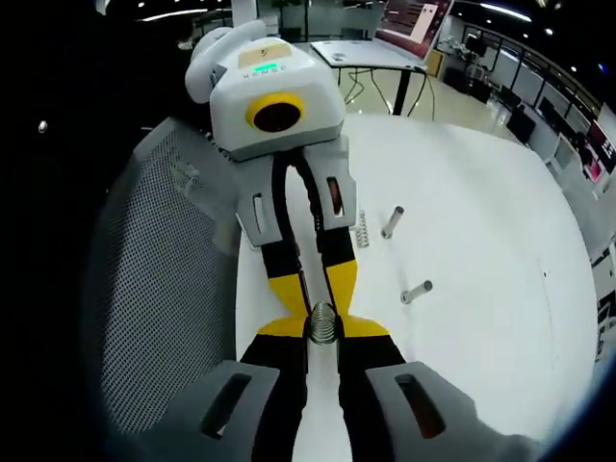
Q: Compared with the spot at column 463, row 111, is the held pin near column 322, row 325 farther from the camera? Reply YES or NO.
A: NO
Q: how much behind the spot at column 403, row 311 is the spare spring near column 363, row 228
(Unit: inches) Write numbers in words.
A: two inches
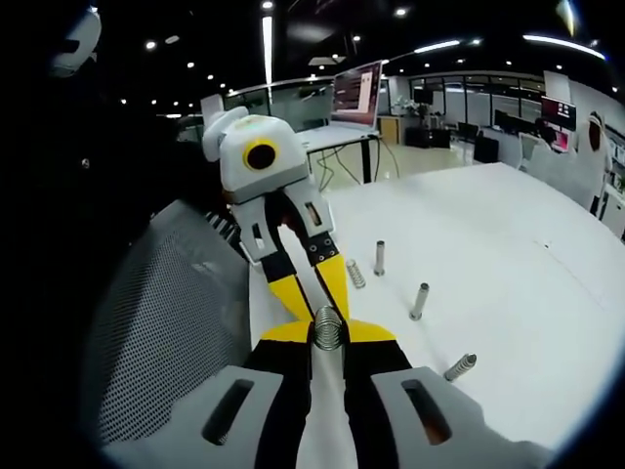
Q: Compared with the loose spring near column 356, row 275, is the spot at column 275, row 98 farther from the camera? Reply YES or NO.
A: YES
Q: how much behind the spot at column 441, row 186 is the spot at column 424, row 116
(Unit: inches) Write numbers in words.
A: one hundred thirty-seven inches
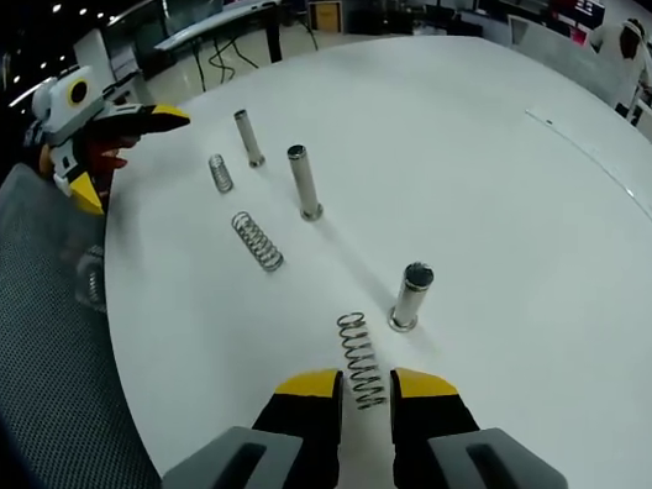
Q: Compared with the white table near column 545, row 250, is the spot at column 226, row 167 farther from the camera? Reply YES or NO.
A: YES
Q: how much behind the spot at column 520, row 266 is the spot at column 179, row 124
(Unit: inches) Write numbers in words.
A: three inches
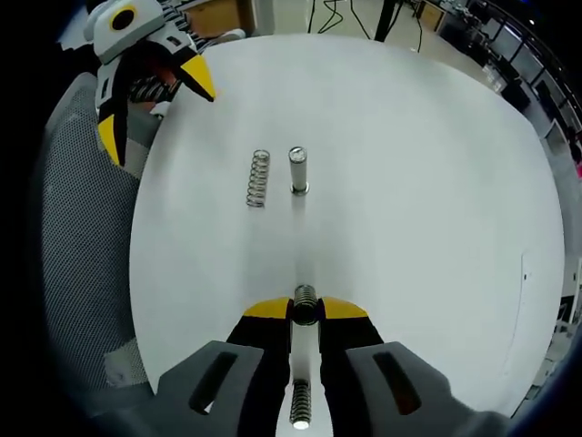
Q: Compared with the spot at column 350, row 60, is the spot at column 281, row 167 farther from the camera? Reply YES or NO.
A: NO
